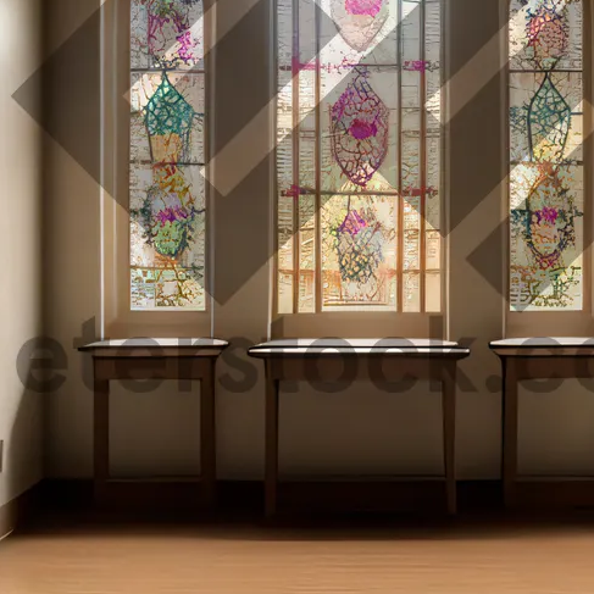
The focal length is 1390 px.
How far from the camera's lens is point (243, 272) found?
672 centimetres

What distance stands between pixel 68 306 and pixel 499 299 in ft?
6.81

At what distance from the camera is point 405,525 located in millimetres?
6323

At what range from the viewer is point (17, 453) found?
6.39 meters

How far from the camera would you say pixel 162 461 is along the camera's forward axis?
677cm

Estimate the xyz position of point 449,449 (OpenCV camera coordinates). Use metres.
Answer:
(0.69, 0.68, 6.39)

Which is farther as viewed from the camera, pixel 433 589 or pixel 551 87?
pixel 551 87

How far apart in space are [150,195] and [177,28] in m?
0.83

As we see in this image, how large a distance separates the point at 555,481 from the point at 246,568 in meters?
1.81

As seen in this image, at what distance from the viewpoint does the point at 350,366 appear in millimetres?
6410

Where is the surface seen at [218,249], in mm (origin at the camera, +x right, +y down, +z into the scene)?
(-374, -232, 6714)

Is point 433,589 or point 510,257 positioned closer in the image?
point 433,589

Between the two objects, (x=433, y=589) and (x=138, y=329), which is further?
(x=138, y=329)

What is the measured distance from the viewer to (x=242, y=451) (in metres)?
6.75

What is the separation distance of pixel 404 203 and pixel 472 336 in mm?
726

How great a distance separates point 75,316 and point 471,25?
2.38 metres

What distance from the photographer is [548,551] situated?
5833 millimetres

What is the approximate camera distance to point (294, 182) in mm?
6755

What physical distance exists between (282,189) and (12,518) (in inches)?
76.5

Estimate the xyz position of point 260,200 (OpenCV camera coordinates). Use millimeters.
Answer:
(-176, -466, 6696)

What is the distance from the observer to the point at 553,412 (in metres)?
6.70
